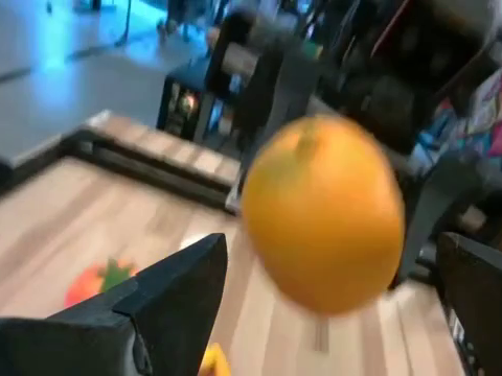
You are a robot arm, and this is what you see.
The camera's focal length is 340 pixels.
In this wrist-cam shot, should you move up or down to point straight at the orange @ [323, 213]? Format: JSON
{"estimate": "up"}

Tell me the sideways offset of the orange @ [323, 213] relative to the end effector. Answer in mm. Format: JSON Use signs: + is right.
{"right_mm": -4}

